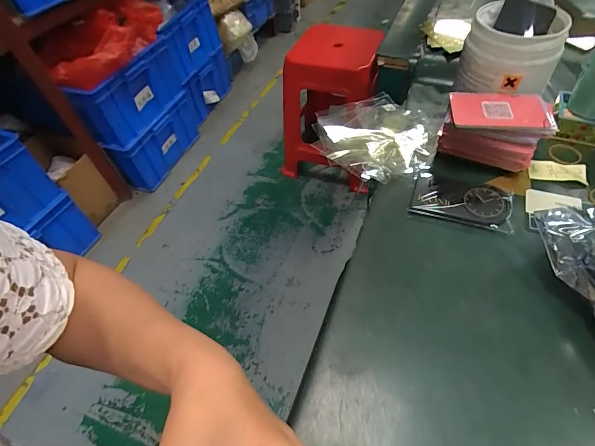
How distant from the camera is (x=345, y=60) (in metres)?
1.17

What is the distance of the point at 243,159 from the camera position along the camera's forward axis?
5.231 ft

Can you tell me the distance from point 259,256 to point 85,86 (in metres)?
0.79

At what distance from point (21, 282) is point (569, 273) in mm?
362

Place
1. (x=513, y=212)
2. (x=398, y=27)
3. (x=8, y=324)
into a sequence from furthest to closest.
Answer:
(x=398, y=27), (x=513, y=212), (x=8, y=324)

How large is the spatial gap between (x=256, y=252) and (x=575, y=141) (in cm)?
101.4

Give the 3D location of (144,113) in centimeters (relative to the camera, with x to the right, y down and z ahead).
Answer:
(-56.4, -40.9, 134.3)

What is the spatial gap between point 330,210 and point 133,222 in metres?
0.77

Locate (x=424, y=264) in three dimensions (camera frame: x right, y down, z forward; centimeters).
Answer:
(11.3, 3.7, 30.6)

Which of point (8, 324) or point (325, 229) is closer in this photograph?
point (8, 324)

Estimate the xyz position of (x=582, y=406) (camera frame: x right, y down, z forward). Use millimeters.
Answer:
(188, 121, 222)

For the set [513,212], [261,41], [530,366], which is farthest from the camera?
[261,41]

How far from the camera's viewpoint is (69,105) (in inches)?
45.70

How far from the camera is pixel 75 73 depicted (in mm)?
1152

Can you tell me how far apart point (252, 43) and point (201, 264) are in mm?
1412

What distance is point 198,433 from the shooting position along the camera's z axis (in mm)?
187

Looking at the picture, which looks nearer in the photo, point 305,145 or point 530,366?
point 530,366

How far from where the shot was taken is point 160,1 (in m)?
1.63

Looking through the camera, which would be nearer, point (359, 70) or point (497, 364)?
point (497, 364)

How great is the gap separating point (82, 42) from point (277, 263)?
1003mm

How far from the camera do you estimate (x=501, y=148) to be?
33.2 cm

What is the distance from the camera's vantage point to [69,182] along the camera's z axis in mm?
1280

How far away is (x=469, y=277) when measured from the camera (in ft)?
0.95
